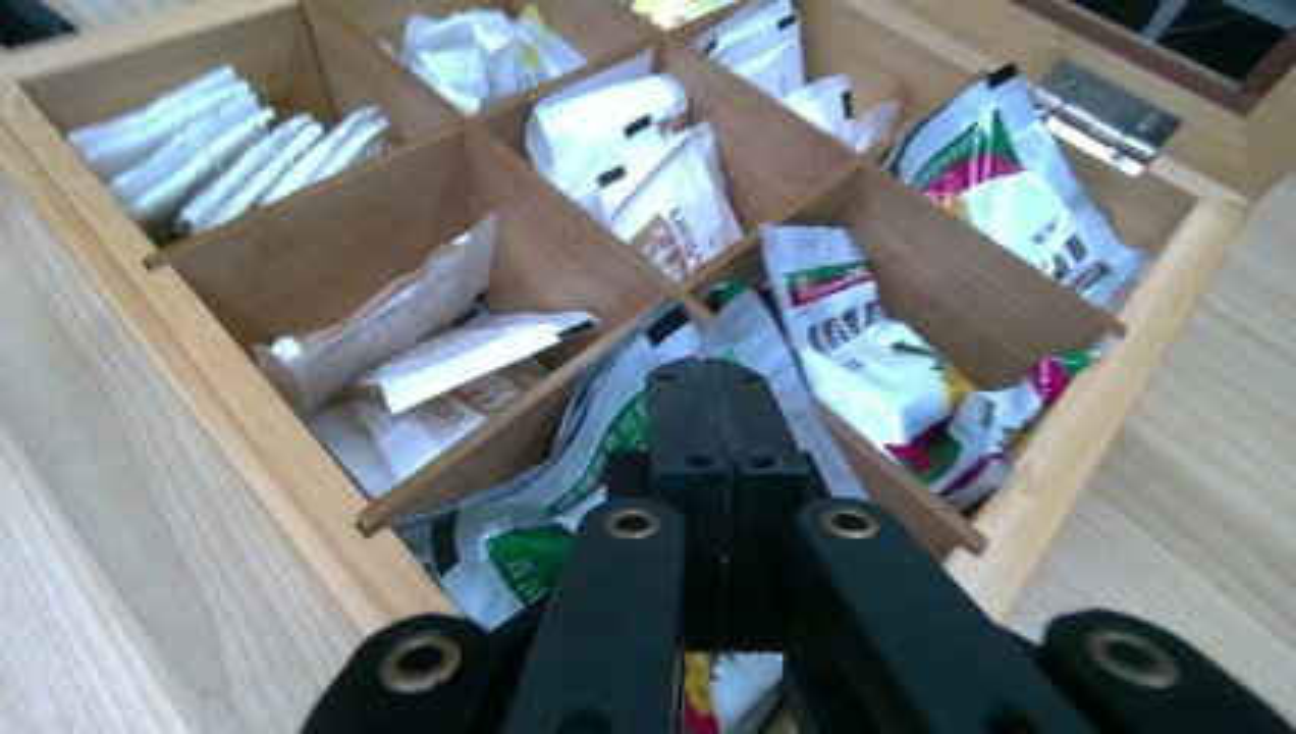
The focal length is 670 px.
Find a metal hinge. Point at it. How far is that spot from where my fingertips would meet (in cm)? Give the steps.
Where the fingertips would meet: pixel (699, 405), depth ≈ 11.2 cm
Metal hinge: pixel (1095, 114), depth ≈ 19.4 cm
Ahead = object depth - fingertip depth = 19.4 - 11.2 = 8.2 cm
Right of the fingertips ≈ 12.3 cm
Down from the fingertips ≈ -8.1 cm
Total distance = √(ahead² + right² + down²) = √(8.2² + 12.3² + (-8.1)²) = 16.9 cm
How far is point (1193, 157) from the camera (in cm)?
18.6
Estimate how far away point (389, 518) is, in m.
0.101
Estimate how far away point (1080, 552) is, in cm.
19.7
